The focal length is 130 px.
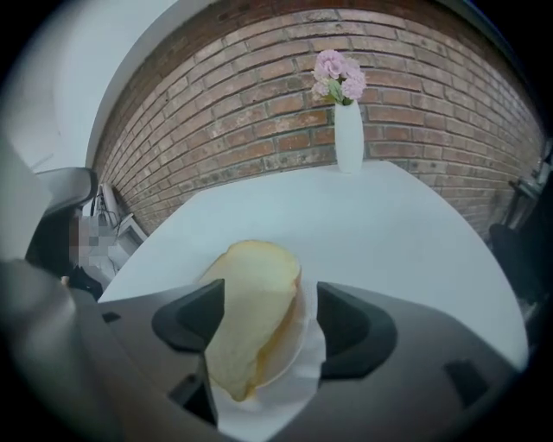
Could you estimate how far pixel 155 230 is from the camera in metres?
0.36

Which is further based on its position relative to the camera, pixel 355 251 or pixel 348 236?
pixel 348 236

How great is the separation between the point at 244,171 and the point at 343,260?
45.6 cm

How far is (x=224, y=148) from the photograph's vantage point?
436mm

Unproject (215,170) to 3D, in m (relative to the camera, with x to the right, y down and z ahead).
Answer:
(-0.241, -0.207, 0.498)

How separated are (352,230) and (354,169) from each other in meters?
0.23

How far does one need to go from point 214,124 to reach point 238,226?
15.70 inches

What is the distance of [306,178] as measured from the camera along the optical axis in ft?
1.20

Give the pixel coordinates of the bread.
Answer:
(251,310)

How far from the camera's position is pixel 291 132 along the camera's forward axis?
36.7 centimetres

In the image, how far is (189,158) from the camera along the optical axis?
47.7 centimetres

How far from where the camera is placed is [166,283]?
179mm

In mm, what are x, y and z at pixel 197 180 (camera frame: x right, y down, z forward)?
(-352, -183, 542)

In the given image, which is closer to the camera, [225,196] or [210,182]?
[225,196]

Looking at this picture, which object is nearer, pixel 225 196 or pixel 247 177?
pixel 225 196

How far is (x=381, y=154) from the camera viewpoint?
1.115 feet

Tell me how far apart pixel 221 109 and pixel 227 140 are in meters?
0.11

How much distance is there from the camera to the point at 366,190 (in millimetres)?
244

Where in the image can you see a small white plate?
[310, 357]
